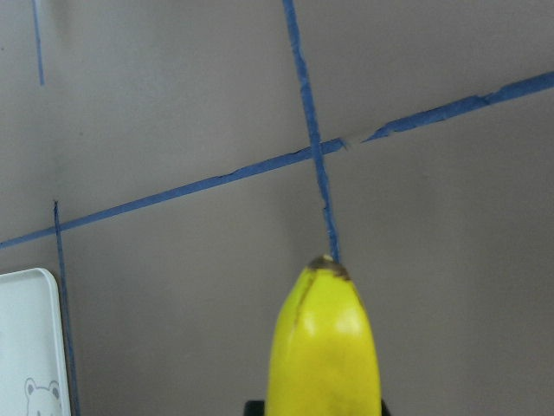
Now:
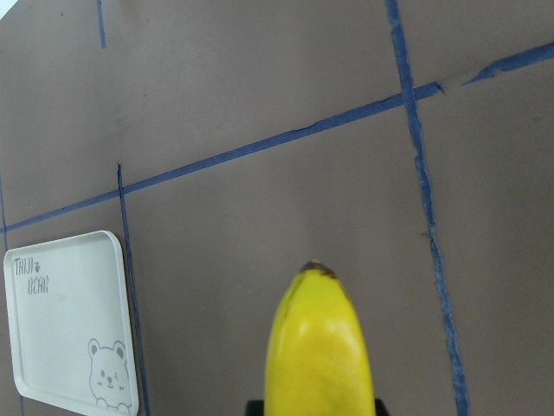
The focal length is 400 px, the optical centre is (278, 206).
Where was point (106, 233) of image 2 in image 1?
[41, 270]
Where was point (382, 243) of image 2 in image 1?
hidden
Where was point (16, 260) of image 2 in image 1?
out of view
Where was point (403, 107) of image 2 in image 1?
[312, 160]
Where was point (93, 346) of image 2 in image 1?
[30, 385]
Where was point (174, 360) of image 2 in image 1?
[107, 402]
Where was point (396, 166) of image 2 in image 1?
[307, 215]
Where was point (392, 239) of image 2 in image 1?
hidden
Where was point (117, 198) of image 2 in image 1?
[53, 235]
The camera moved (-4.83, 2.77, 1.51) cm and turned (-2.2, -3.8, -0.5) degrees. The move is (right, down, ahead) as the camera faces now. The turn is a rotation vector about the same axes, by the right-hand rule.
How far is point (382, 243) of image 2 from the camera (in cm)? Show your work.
In image 1: hidden, so can't triangulate
Estimated depth ≈ 33.5 cm
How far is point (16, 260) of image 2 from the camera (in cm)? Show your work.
In image 1: out of view, so can't triangulate
Estimated depth ≈ 75.1 cm
